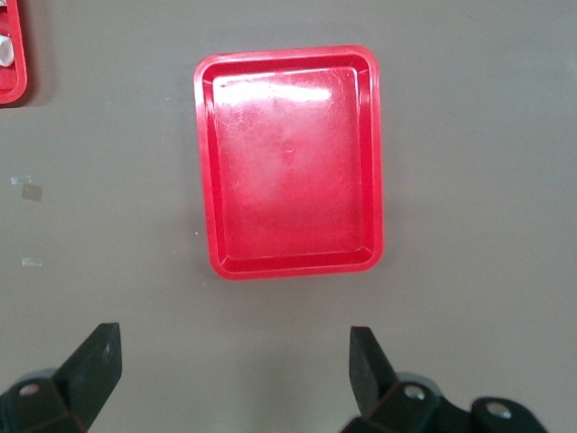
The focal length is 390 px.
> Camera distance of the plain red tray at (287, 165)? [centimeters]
59.8cm
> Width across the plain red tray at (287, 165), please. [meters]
0.263m
